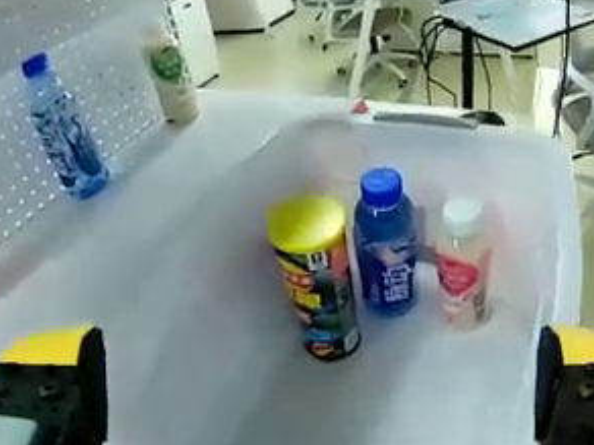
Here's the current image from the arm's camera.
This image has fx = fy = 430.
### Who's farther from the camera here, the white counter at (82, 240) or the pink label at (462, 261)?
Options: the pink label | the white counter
the white counter

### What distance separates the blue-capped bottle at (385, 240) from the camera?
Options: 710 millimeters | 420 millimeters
420 millimeters

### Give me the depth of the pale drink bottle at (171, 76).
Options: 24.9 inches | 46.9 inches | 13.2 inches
24.9 inches

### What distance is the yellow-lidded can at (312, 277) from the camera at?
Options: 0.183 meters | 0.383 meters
0.383 meters

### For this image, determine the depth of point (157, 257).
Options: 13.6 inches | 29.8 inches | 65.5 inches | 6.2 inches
13.6 inches

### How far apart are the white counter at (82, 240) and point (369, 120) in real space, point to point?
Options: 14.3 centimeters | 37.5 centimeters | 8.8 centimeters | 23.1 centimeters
37.5 centimeters

